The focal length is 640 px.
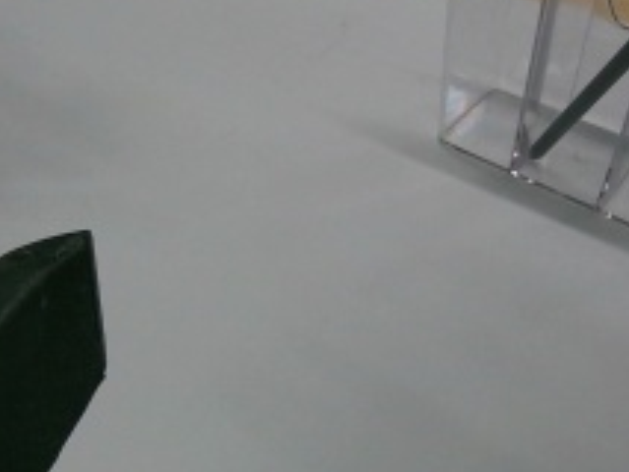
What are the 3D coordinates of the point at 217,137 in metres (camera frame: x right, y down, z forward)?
(-0.049, -0.051, 0.329)

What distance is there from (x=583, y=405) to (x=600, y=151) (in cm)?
10.3

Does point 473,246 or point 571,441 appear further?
point 473,246

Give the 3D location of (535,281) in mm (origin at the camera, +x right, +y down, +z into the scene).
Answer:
(87, 18, 250)

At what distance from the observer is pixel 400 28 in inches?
15.49

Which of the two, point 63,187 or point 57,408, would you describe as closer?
point 57,408

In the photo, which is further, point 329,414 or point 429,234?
point 429,234

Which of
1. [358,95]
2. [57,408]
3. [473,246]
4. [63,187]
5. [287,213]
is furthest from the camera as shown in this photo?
[358,95]

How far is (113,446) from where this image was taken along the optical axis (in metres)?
0.216

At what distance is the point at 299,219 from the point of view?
0.929 feet

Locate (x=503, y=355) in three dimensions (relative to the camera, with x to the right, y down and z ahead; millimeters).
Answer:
(68, 43, 229)

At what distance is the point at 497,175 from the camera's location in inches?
11.60

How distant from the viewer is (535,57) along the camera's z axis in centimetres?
24.7

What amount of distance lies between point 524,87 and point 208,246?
0.485 feet

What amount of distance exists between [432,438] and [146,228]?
152 millimetres

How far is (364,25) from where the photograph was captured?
0.398 metres

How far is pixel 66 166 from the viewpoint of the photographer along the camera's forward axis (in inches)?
12.62

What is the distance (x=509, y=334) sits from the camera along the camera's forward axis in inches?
9.25

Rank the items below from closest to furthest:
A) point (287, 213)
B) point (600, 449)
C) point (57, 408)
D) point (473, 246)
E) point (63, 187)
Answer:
point (57, 408), point (600, 449), point (473, 246), point (287, 213), point (63, 187)

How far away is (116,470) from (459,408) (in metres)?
0.114

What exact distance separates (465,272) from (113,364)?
0.139 metres

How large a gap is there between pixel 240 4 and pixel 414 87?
15.1 cm

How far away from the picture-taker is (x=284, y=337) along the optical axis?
0.241m
